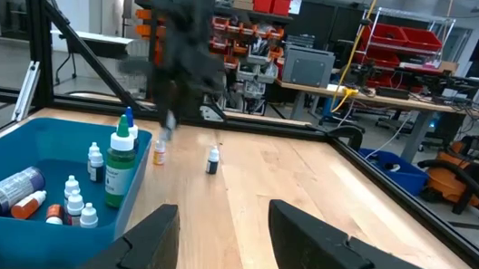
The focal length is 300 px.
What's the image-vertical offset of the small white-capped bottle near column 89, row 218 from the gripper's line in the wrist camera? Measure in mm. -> down by 98 mm
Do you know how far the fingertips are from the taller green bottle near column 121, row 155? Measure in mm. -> about 259 mm
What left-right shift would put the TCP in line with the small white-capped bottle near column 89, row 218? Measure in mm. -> left by 116 mm
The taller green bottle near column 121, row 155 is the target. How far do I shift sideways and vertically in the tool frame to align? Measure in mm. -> left by 101 mm, down by 60 mm
